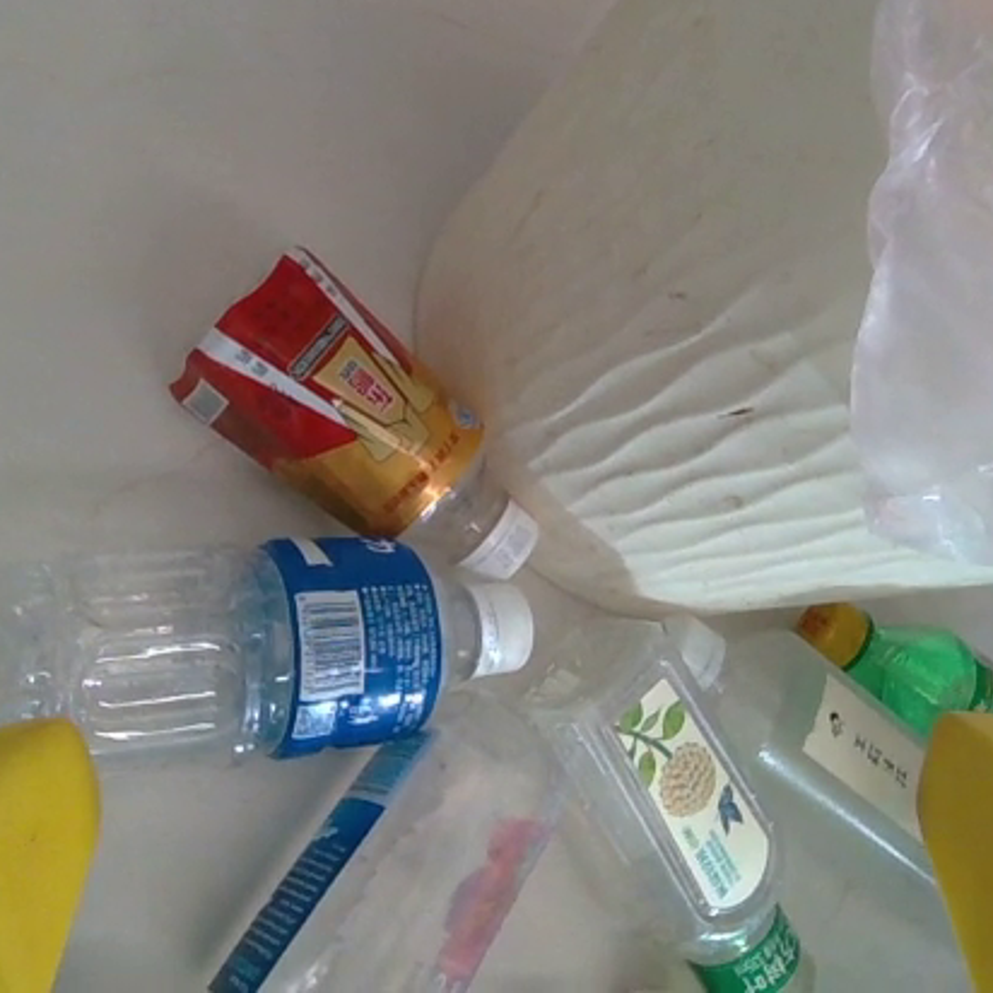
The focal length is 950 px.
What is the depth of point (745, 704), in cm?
35.6
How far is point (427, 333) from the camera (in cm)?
37.2
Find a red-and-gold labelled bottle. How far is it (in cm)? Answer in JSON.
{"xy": [333, 403], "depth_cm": 29.5}
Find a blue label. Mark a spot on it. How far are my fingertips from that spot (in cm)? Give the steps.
Where the fingertips would meet: pixel (506, 765), depth: about 9.4 cm
Blue label: pixel (357, 647), depth: about 26.7 cm
Ahead = object depth - fingertip depth = 26.7 - 9.4 = 17.3 cm
Right of the fingertips: about -3.9 cm
Down from the fingertips: about 3.1 cm
Straight-line distance = sqrt(ahead^2 + right^2 + down^2) = sqrt(17.3^2 + (-3.9)^2 + 3.1^2) = 18.0 cm
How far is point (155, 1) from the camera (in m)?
0.377
